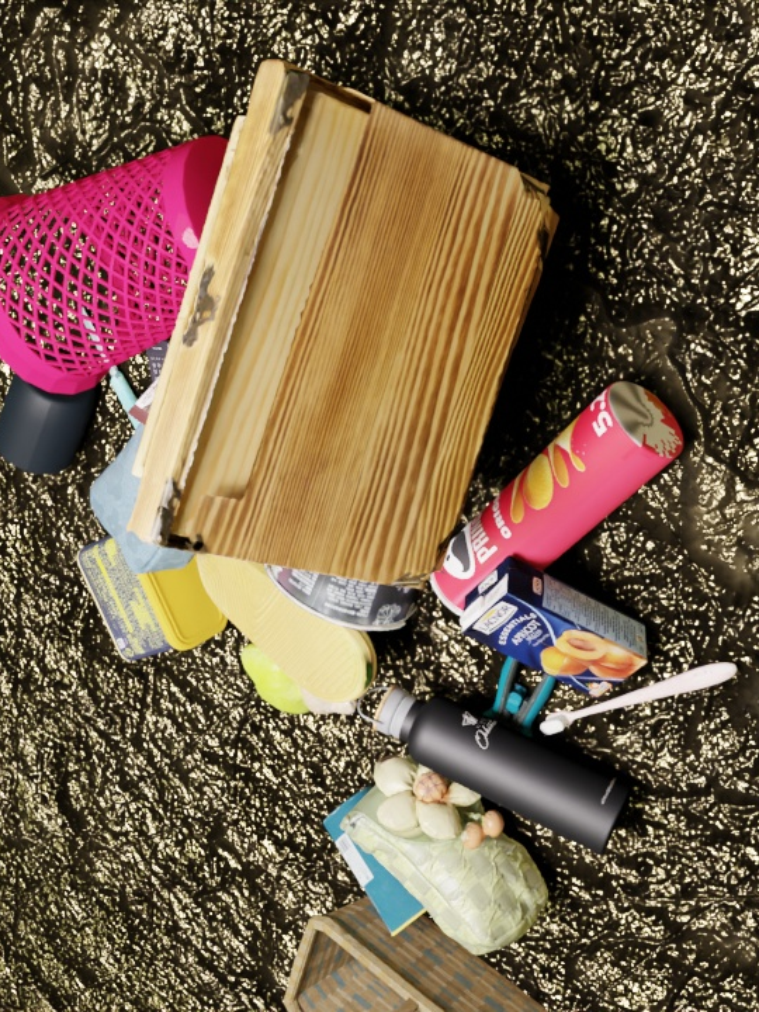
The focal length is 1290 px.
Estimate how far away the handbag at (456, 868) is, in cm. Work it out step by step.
Edge pixels: (373, 770), (532, 927)
Real size parallel to the image plane ≈ 19.1 cm
Size in the image = sqrt((532 - 373)^2 + (927 - 770)^2) = 223 px
Depth = focal length * real size / size in the image = 1290 * 19.1 / 223 = 110.5 cm
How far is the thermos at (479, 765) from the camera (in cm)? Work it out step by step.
Edge pixels: (361, 712), (611, 831)
Real size parallel to the image plane ≈ 22.9 cm
Size in the image = sqrt((611 - 361)^2 + (831 - 712)^2) = 277 px
Depth = focal length * real size / size in the image = 1290 * 22.9 / 277 = 106.6 cm
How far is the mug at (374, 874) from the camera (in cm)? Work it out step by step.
Edge pixels: (346, 799), (401, 931)
Real size parallel to the image plane ≈ 13.3 cm
Size in the image = sqrt((401 - 346)^2 + (931 - 799)^2) = 143 px
Depth = focal length * real size / size in the image = 1290 * 13.3 / 143 = 120.0 cm
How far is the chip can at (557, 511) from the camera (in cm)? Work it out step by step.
Edge pixels: (448, 609), (662, 402)
Real size parallel to the image plane ≈ 22.2 cm
Size in the image = sqrt((662 - 448)^2 + (609 - 402)^2) = 298 px
Depth = focal length * real size / size in the image = 1290 * 22.2 / 298 = 96.1 cm
